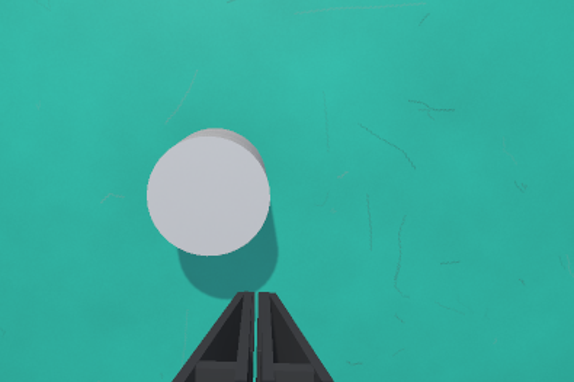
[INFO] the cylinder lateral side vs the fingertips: left
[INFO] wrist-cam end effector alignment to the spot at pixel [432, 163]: right: 0.067 m; up: 0.029 m
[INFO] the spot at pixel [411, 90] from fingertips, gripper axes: right: 0.058 m; up: 0.056 m; forward: 0.065 m
